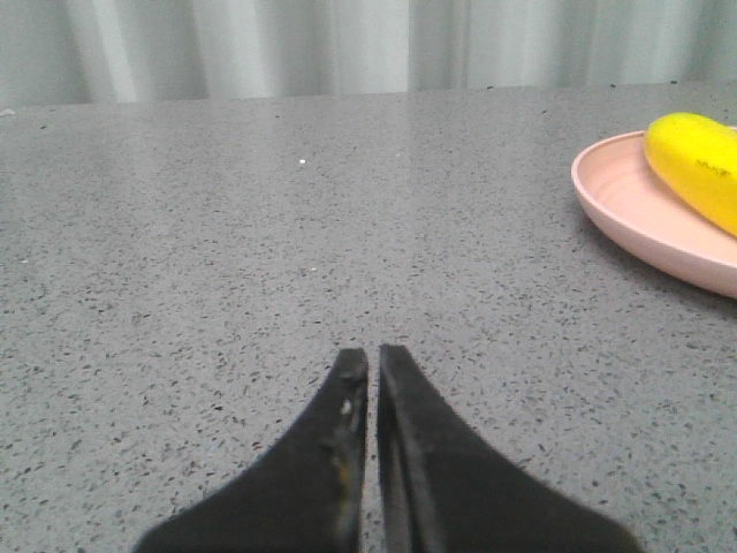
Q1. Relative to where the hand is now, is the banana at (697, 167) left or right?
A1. right

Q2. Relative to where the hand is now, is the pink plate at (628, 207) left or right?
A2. right

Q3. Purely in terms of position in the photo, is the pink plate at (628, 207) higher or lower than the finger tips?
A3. higher

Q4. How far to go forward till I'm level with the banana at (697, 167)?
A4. ~0.188 meters

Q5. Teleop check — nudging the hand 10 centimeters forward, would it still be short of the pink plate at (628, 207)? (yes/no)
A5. yes

